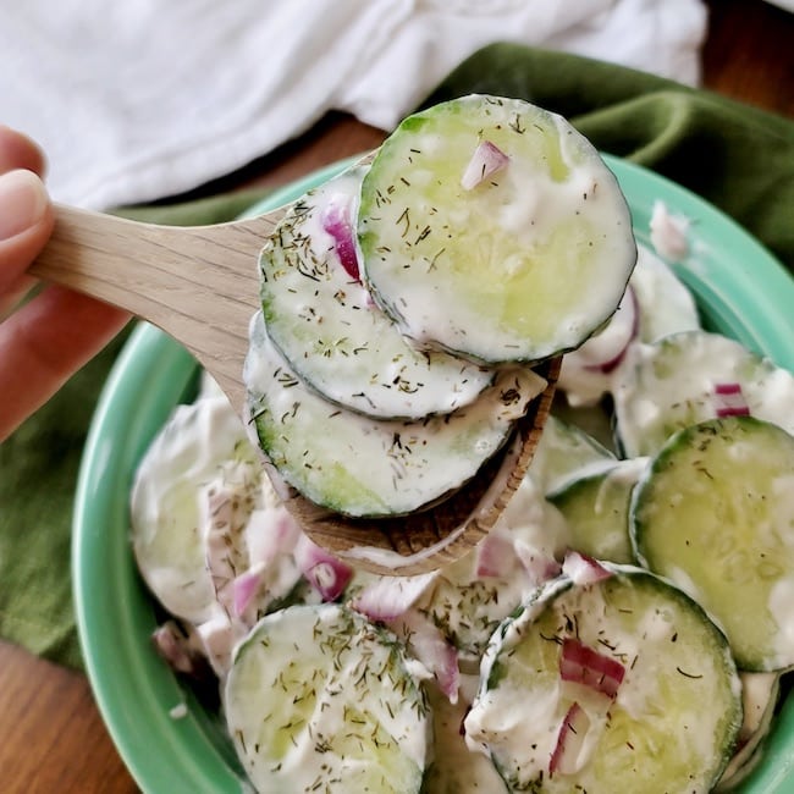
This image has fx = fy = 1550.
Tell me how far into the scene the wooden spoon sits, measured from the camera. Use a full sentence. From where the picture was taken, the wooden spoon is about 313 mm away.
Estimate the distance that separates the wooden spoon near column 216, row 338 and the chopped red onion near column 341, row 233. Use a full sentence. The 3D distance between the wooden spoon near column 216, row 338 and the chopped red onion near column 341, row 233 comes to 36 mm.
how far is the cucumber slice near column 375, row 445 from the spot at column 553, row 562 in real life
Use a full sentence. As the crow flies, the spot at column 553, row 562 to the cucumber slice near column 375, row 445 is 73 mm.
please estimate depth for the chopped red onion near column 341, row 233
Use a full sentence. In camera coordinates, the chopped red onion near column 341, row 233 has a depth of 296 mm.
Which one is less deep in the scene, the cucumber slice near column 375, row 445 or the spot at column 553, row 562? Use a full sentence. Between the cucumber slice near column 375, row 445 and the spot at column 553, row 562, the lens is nearest to the cucumber slice near column 375, row 445.
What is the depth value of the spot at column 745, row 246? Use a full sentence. The camera is separated from the spot at column 745, row 246 by 381 mm.
